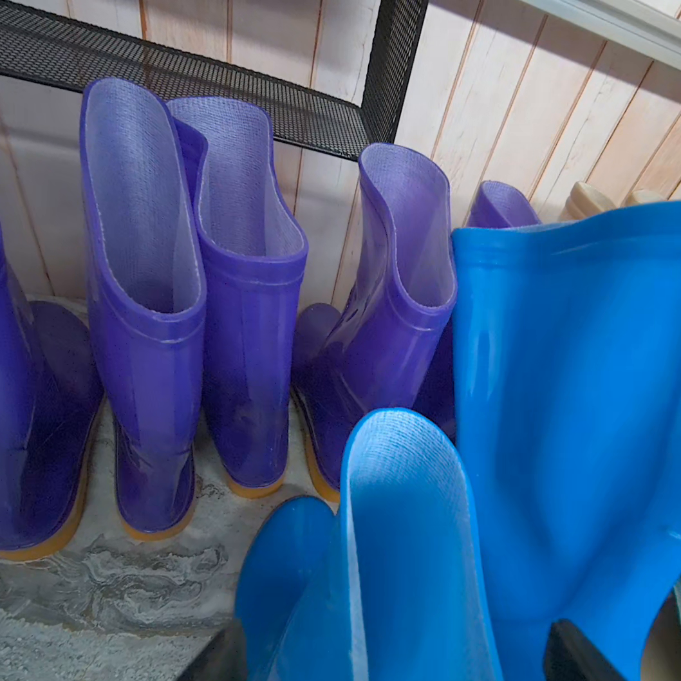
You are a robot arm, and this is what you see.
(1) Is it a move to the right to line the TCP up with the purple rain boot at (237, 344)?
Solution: no
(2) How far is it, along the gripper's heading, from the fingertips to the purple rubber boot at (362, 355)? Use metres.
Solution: 0.196 m
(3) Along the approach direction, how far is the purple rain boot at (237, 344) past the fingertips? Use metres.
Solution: 0.158 m
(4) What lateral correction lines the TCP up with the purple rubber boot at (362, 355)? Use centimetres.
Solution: left: 2.2 cm
